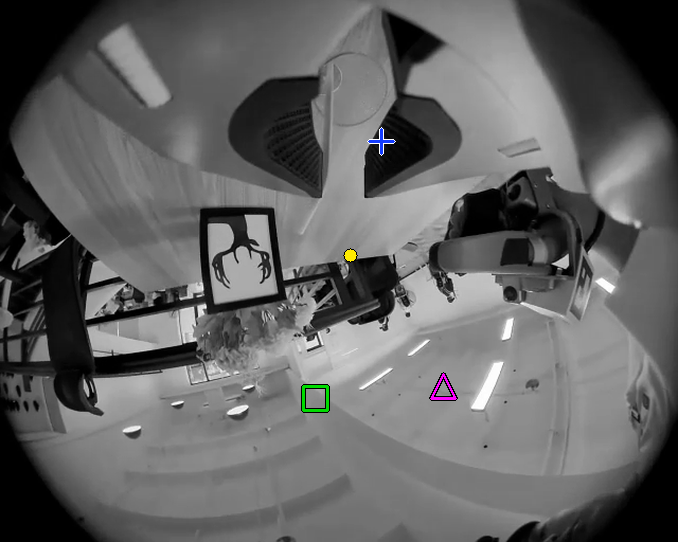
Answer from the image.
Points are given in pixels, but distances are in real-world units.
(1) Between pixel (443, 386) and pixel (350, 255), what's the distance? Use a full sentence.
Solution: As the crow flies, pixel (443, 386) to pixel (350, 255) is 4.72 metres.
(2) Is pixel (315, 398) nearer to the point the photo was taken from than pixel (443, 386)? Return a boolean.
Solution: True
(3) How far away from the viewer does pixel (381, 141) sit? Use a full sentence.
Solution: The estimated depth of pixel (381, 141) from the camera is 0.09 metres.
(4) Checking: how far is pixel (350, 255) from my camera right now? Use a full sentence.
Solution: In camera coordinates, pixel (350, 255) has a depth of 0.75 metres.
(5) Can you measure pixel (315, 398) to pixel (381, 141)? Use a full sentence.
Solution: Pixel (315, 398) and pixel (381, 141) are 3.66 metres apart.
